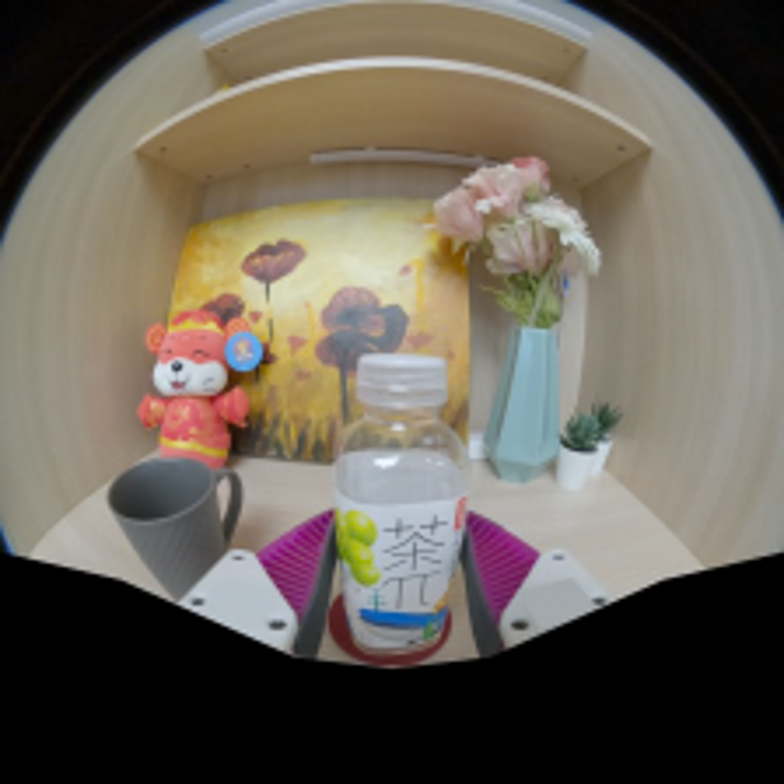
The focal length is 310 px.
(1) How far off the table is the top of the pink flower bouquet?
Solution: 39.2 centimetres
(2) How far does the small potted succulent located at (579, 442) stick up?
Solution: 9.6 centimetres
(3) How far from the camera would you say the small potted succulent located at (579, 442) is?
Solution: 34.8 centimetres
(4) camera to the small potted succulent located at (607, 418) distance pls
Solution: 36.3 centimetres
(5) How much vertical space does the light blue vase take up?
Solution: 19.6 centimetres
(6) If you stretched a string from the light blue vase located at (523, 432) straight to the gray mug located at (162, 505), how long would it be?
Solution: 38.3 centimetres
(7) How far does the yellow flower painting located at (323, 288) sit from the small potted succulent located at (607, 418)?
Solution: 45.0 centimetres
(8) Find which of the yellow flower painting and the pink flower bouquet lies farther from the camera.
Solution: the yellow flower painting
